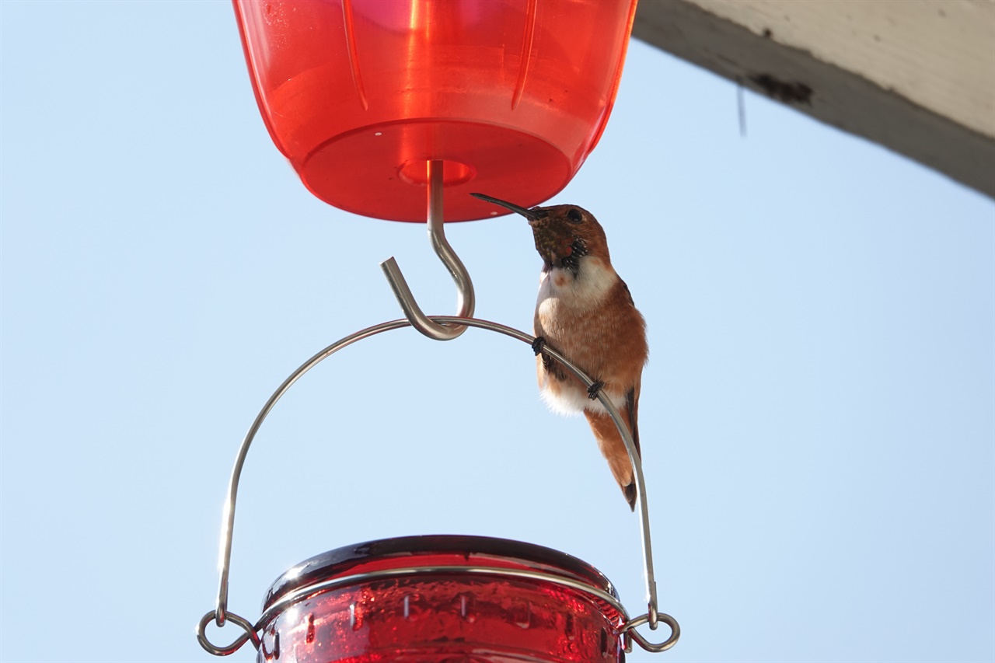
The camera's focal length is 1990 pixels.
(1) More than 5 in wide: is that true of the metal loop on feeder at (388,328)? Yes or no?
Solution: no
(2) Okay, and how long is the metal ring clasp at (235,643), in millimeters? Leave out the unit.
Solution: 12
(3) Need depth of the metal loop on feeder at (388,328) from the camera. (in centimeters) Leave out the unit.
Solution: 40.1
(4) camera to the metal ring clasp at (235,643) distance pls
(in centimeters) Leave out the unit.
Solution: 38.0
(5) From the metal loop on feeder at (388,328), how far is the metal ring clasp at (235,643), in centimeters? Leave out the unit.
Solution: 7.0
